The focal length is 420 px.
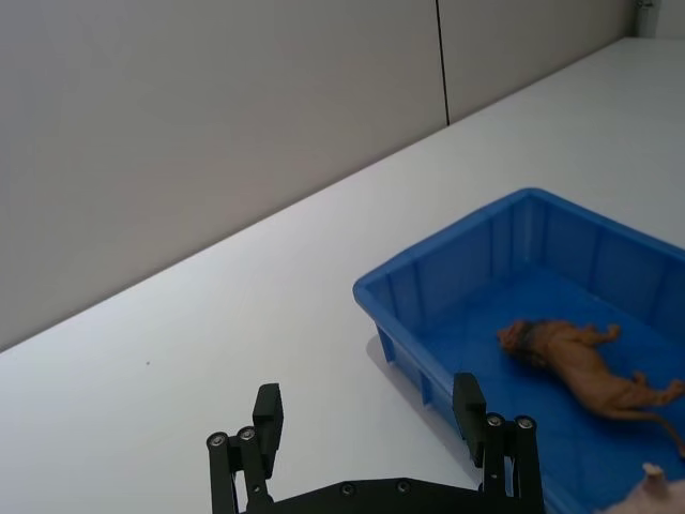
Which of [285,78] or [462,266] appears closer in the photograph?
[462,266]

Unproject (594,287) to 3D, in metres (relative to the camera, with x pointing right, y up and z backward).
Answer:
(0.189, -0.028, -0.315)

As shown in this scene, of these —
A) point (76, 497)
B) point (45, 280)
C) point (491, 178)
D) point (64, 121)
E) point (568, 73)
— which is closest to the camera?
point (76, 497)

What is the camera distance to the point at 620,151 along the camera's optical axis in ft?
1.576

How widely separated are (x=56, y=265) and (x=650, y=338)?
51.9 cm

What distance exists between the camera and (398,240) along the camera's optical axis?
43.5 centimetres

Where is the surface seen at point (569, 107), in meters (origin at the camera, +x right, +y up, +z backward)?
(0.323, 0.204, -0.599)

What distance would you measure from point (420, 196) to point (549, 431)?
11.76 inches

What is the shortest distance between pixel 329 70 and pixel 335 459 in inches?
16.48

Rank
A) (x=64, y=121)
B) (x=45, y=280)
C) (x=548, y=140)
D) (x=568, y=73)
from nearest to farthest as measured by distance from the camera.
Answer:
(x=64, y=121), (x=45, y=280), (x=548, y=140), (x=568, y=73)

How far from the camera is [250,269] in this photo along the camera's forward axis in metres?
0.449

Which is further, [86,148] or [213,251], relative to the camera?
[213,251]

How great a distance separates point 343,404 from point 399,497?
187 millimetres

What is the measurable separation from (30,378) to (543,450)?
42.8 cm

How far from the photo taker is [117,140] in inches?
16.05

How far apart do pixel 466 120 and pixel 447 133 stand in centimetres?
4.4

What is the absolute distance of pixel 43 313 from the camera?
0.433m

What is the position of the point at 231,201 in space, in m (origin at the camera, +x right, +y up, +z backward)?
(-0.134, 0.058, -0.502)

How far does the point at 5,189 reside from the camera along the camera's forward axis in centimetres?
37.3

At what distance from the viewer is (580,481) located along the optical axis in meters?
0.229

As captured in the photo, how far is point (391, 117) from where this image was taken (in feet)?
1.893

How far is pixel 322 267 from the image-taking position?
42.8 centimetres

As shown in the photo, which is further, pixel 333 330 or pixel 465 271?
pixel 333 330
